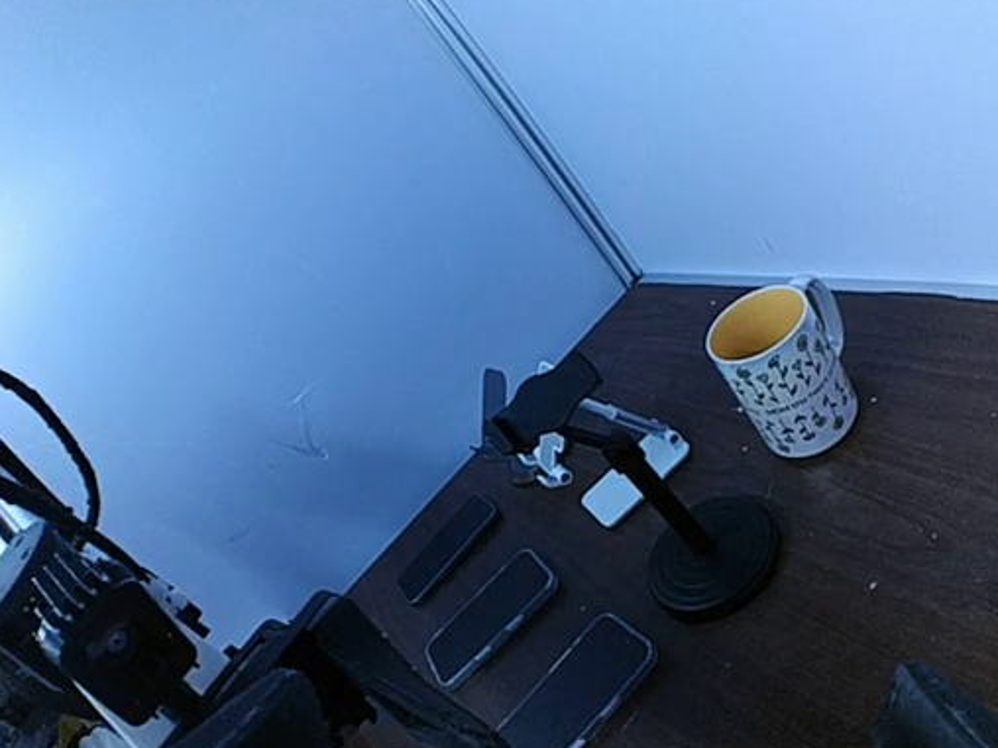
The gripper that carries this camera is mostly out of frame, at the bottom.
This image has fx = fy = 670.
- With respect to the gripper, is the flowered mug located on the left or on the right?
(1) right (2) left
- (1)
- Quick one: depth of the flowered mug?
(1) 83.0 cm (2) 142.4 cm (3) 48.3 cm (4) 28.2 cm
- (3)
